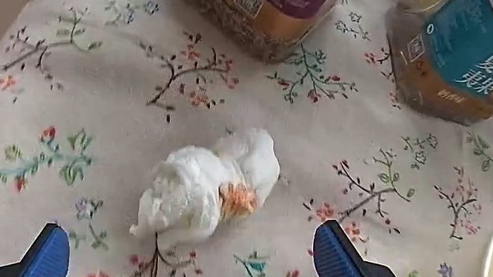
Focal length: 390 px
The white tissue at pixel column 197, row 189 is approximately 3 cm in width.
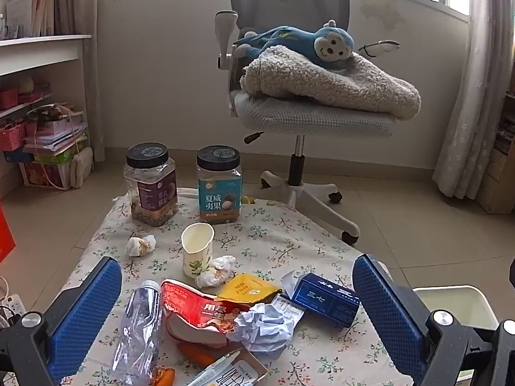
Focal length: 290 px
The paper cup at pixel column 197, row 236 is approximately 5 cm in width.
